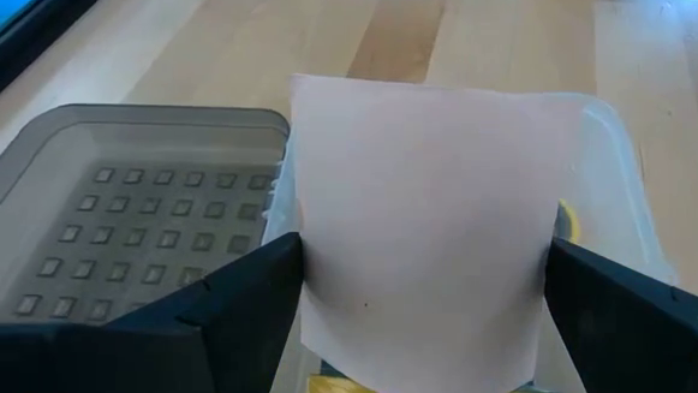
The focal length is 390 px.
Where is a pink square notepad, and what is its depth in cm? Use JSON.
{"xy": [419, 227], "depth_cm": 8.8}
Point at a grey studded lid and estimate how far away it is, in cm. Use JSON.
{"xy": [143, 208], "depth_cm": 19.4}
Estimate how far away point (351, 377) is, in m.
0.104
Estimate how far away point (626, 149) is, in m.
0.147
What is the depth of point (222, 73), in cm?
25.0
